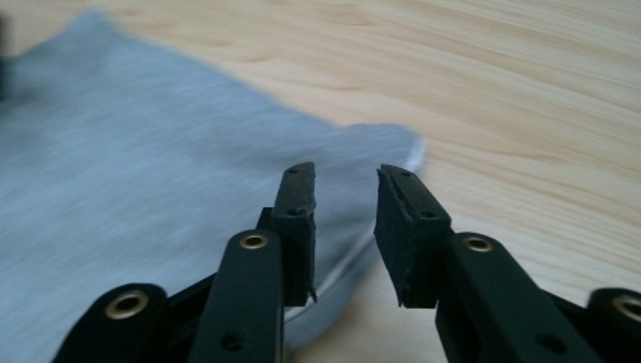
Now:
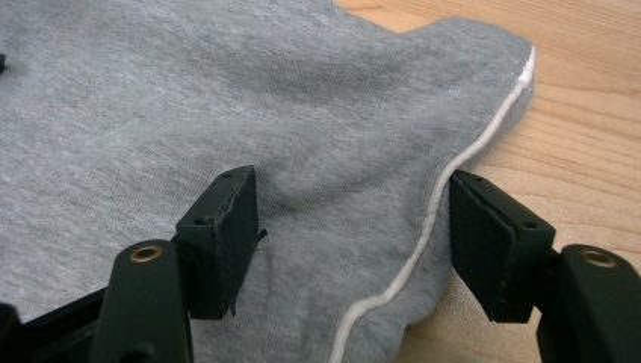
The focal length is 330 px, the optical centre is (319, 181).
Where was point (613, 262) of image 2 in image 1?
on the gripper
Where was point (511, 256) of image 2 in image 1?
on the gripper
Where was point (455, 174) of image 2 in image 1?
on the gripper
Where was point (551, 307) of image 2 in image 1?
on the gripper
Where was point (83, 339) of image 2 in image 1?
on the gripper
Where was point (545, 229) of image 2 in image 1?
on the gripper
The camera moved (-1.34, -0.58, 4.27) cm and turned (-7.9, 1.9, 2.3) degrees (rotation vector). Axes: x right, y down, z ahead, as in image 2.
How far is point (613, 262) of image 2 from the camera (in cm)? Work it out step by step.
Match in image 1: it moves with the camera, so can't triangulate
Estimated depth ≈ 6.1 cm
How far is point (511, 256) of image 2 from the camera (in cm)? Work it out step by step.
Match in image 1: it moves with the camera, so can't triangulate
Estimated depth ≈ 6.5 cm
